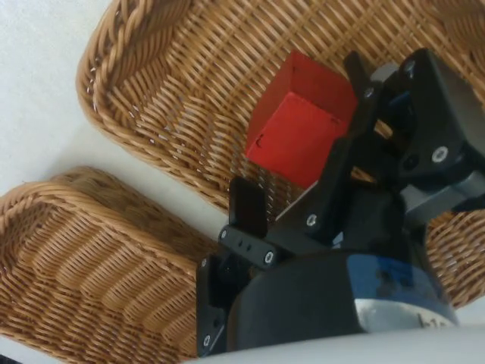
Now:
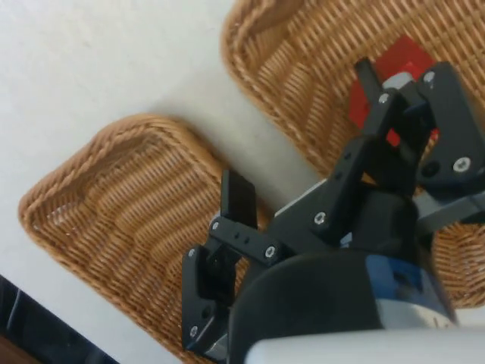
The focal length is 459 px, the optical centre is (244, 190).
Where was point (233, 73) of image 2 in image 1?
[105, 131]
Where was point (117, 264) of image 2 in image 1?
[67, 322]
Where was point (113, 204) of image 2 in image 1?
[47, 262]
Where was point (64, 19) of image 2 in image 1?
out of view
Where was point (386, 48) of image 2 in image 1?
[280, 67]
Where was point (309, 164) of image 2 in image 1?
[219, 208]
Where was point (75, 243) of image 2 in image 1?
[15, 310]
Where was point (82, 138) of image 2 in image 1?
out of view
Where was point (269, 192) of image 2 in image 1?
[206, 225]
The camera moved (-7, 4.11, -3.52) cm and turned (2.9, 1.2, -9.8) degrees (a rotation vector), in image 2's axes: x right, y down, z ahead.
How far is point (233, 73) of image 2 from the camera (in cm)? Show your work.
Same point in image 1: (105, 131)
Lens distortion: small
Corrected for the turn = (105, 131) rotated by (-2.9, -1.2, 9.8) degrees = (106, 131)
Shift in x = 106 - 233 = -127 px
Pixels from centre = 106 - 244 = -138 px
Depth = (focal length * move right - pixels from centre * move ahead) / shift = (459 * (-7) - (-138) * (-3.52)) / (-127) = (-3213 - 485.76) / (-127) = -3698.76 / (-127) = 29.1 cm
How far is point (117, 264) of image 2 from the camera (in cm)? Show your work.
Same point in image 1: (67, 322)
Lens distortion: small
Corrected for the turn = (67, 322) rotated by (-2.9, -1.2, 9.8) degrees = (31, 315)
Shift in x = 31 - 117 = -86 px
Pixels from centre = 31 - 244 = -213 px
Depth = (focal length * move right - pixels from centre * move ahead) / shift = (459 * (-7) - (-213) * (-3.52)) / (-86) = (-3213 - 749.76) / (-86) = -3962.76 / (-86) = 46.1 cm
